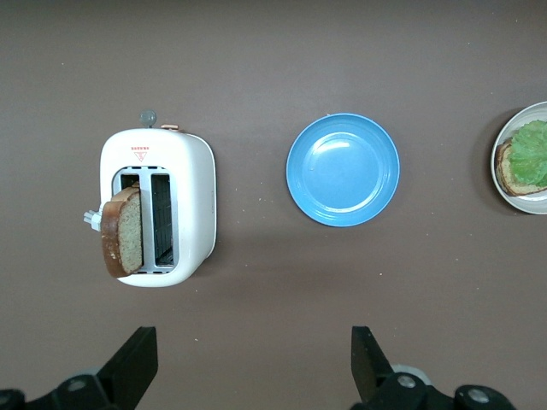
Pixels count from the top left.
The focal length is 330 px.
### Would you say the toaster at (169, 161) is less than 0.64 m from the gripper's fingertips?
Yes

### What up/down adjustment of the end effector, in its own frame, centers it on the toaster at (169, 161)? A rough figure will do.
10 cm up

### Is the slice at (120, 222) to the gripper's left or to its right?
Left

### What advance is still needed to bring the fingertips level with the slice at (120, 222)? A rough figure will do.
23 cm

